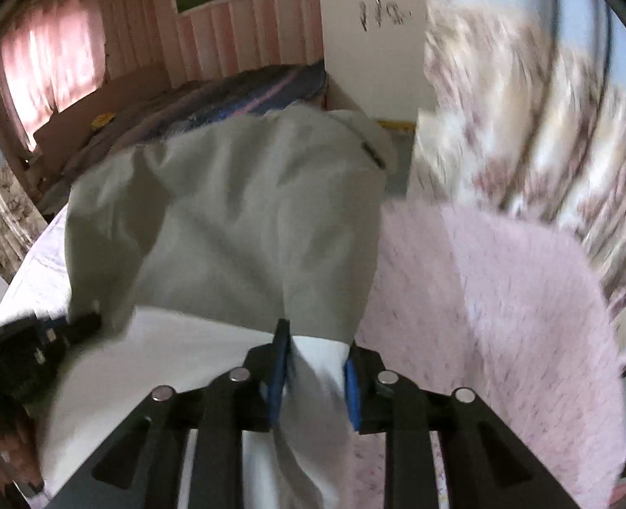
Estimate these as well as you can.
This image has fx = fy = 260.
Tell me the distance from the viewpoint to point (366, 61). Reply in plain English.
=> From where the picture was taken, point (366, 61) is about 170.4 cm away.
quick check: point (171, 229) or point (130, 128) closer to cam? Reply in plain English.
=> Comparing point (171, 229) with point (130, 128), the nearer to the camera is point (171, 229).
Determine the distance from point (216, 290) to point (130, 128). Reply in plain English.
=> Measured point to point, point (216, 290) and point (130, 128) are 211.3 cm apart.
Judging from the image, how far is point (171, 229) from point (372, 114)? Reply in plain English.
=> Straight-line distance, point (171, 229) to point (372, 114): 238.5 cm.
